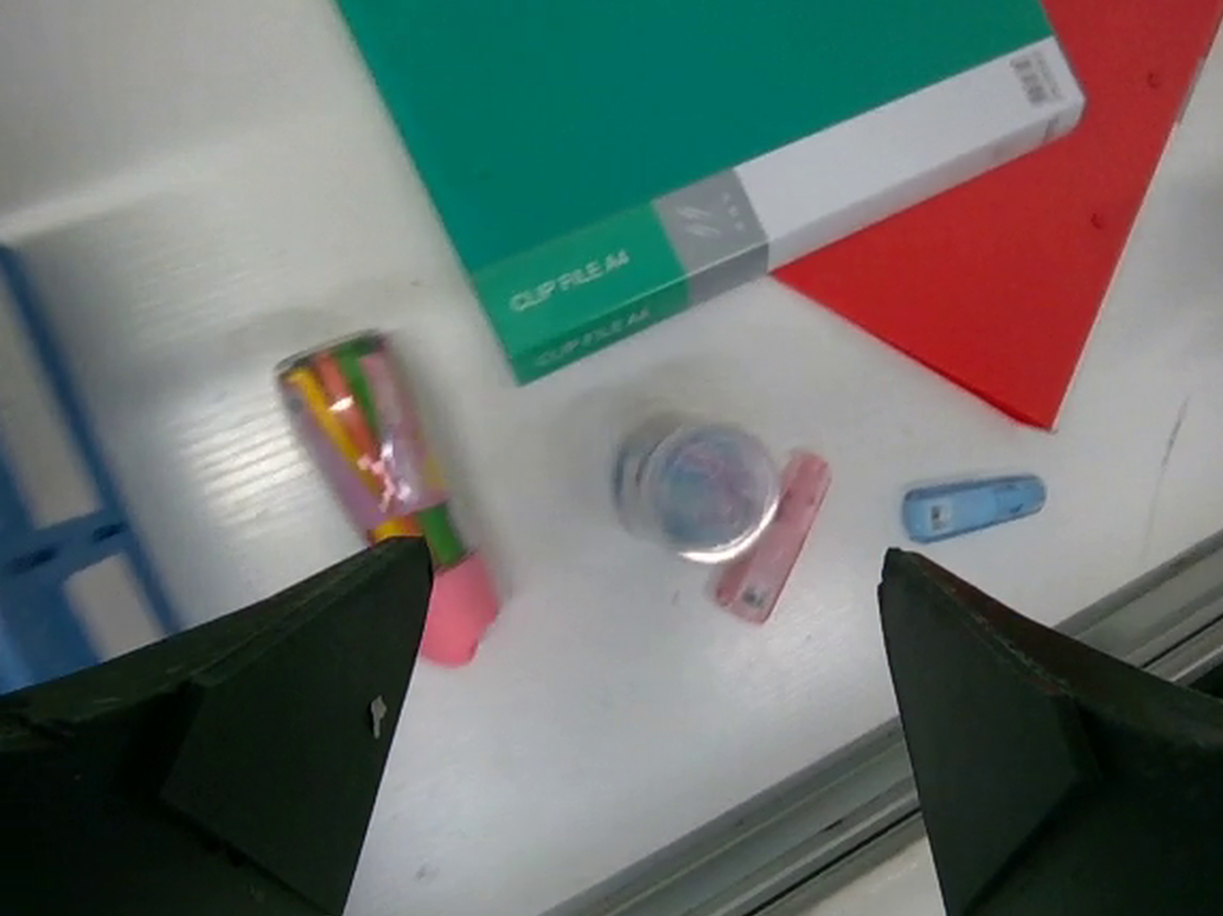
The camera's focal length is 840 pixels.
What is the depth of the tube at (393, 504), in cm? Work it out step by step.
Physical span ~ 12.9 cm
Opposite edges: (324, 347), (464, 663)
Apparent span = sqrt((464 - 324)**2 + (663 - 347)**2) = 346 px
Distance = focal length * physical span / apparent span = 840 * 12.9 / 346 = 31.3 cm
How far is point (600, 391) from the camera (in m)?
0.373
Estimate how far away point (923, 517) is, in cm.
41.9
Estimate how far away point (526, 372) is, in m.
0.355
